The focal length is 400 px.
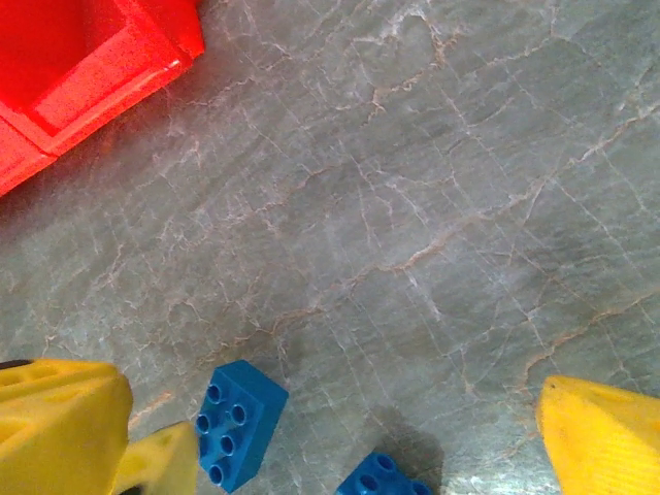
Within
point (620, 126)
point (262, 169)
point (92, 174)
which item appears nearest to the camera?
point (620, 126)

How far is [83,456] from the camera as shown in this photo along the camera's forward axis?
76 millimetres

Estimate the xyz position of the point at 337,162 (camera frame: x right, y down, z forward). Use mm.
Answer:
(2, -37, 181)

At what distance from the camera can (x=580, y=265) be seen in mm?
135

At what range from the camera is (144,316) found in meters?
0.241

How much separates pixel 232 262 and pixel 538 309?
0.143m

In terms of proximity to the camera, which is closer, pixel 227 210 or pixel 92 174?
pixel 227 210

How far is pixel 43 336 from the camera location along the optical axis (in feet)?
0.969

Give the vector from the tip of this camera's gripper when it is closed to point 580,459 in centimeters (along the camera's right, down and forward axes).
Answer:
(4.9, 0.8, -1.4)

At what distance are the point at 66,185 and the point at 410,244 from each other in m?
0.260

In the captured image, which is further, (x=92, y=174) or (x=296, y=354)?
(x=92, y=174)

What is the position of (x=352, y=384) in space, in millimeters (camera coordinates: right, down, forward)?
(8, 61, 174)

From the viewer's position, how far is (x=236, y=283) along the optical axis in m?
0.207

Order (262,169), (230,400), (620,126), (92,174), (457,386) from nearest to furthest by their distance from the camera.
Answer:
(620,126)
(457,386)
(230,400)
(262,169)
(92,174)

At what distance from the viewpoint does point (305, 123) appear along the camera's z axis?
0.624 feet

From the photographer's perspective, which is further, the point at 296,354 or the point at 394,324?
the point at 296,354

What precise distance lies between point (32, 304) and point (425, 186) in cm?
31.1

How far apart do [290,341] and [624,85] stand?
6.41 inches

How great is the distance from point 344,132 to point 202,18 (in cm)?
12.1

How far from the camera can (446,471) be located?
6.04 inches

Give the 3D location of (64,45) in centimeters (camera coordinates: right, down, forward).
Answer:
(-17.6, -13.0, 26.1)

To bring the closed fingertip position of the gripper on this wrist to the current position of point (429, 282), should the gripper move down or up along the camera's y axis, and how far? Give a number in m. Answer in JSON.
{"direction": "up", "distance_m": 0.020}

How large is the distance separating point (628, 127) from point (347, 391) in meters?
0.143

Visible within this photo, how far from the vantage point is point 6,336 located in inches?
12.68

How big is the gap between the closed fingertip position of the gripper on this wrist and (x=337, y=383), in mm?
88

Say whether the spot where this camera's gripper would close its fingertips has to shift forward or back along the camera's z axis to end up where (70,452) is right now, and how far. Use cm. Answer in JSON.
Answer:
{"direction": "back", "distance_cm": 2.1}

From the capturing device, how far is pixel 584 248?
13.4 centimetres
